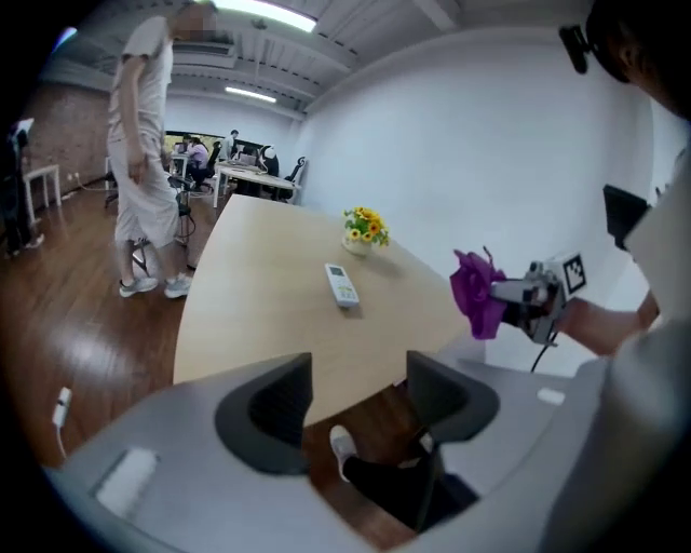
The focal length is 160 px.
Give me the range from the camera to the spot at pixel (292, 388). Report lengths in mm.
83
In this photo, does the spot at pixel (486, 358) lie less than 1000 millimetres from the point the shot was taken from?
Yes
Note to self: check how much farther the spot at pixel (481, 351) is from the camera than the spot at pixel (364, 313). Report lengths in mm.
272
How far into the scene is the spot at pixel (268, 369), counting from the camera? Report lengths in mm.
79
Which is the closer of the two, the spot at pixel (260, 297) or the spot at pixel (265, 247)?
spot at pixel (260, 297)
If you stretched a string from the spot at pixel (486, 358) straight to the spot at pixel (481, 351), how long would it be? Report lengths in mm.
42
